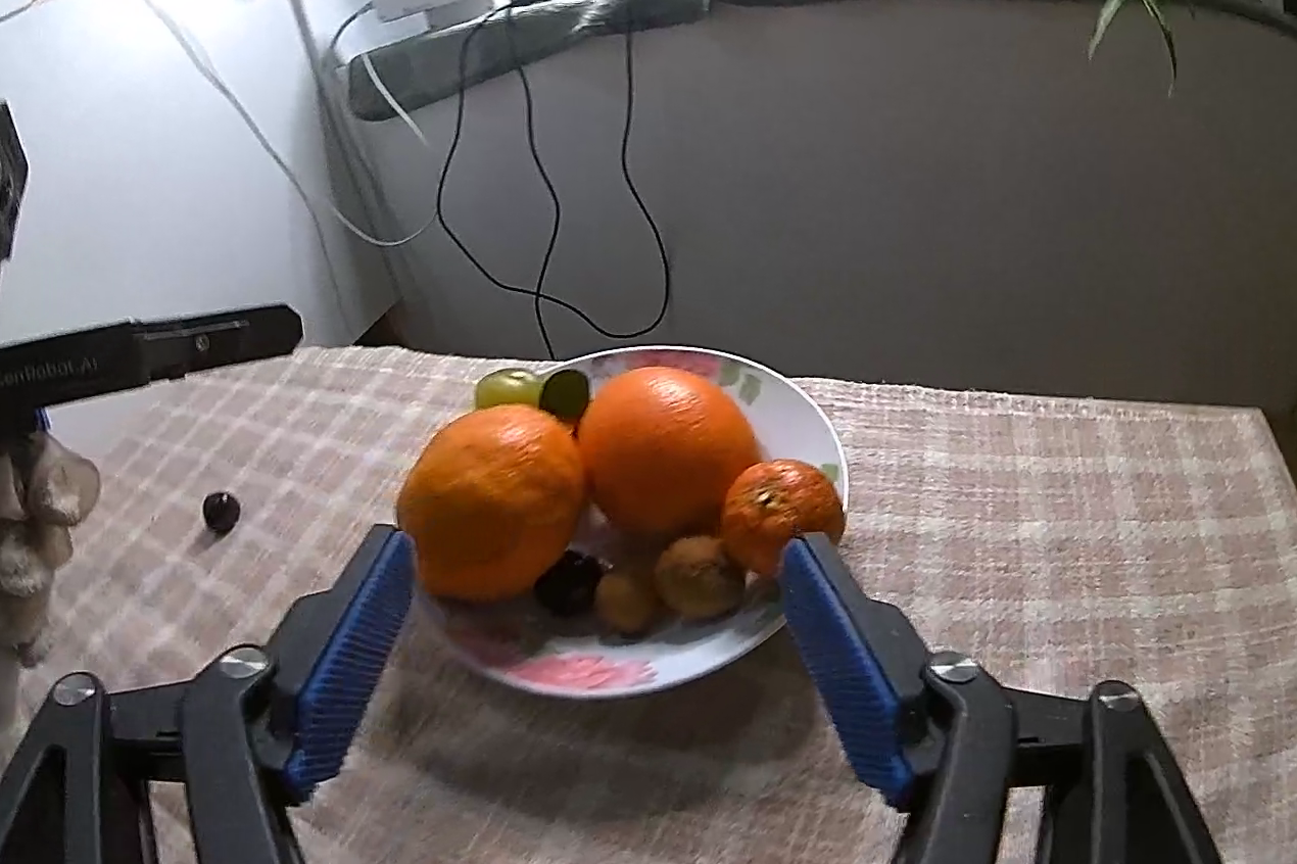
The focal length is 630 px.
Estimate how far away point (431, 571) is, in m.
0.20
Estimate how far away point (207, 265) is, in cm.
54.1
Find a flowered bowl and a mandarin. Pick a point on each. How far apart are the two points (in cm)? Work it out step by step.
Flowered bowl: pixel (589, 676), depth ≈ 18.1 cm
Mandarin: pixel (783, 513), depth ≈ 17.6 cm
Gap in the image plane ≈ 7.8 cm
Depth gap = 18.1 − 17.6 = 0.5 cm
Straight-line distance = √(gap in the image plane² + depth gap²) = √(7.8² + 0.5²) = 7.8 cm
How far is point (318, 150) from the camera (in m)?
0.66
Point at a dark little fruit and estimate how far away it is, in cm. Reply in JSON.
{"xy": [222, 510], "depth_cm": 31.4}
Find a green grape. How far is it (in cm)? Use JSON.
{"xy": [508, 387], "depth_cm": 27.0}
